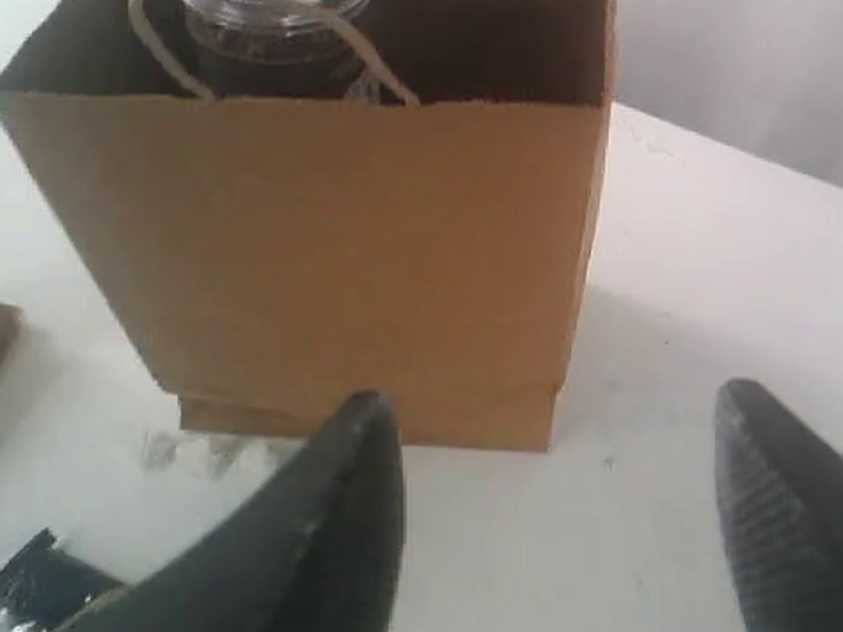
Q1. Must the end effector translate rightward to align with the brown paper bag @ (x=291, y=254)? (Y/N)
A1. N

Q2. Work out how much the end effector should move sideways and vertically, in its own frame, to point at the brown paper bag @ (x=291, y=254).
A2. Left 4.0 in, down 2.6 in.

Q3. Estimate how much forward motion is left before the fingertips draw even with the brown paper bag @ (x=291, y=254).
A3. Roughly 9.2 in.

